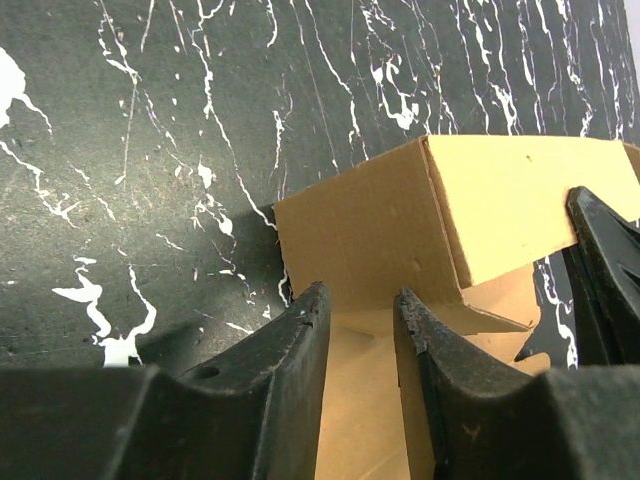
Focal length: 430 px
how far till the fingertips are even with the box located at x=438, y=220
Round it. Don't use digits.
one centimetre

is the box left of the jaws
no

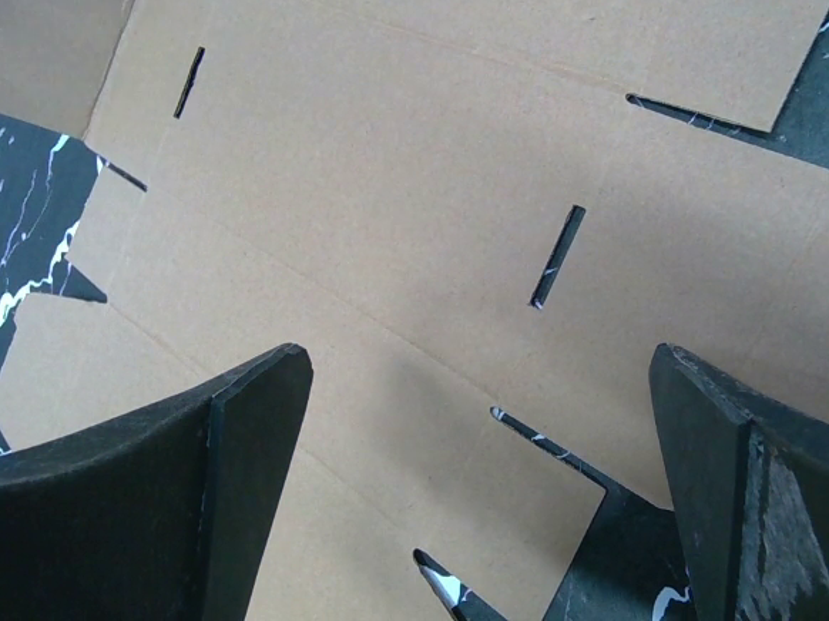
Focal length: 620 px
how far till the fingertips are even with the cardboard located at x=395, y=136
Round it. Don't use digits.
eight centimetres

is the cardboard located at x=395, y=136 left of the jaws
yes

